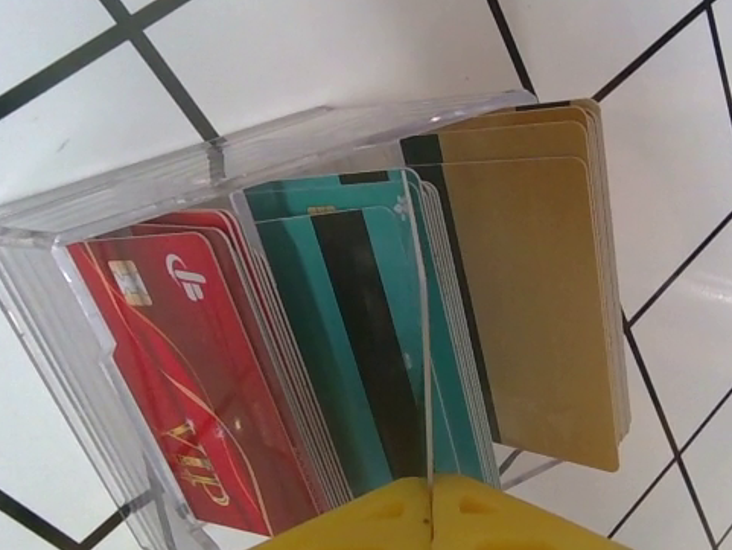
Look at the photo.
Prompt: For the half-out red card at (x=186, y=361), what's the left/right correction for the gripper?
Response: 5.4cm to the left

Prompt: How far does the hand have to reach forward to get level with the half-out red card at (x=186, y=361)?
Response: About 4.3cm

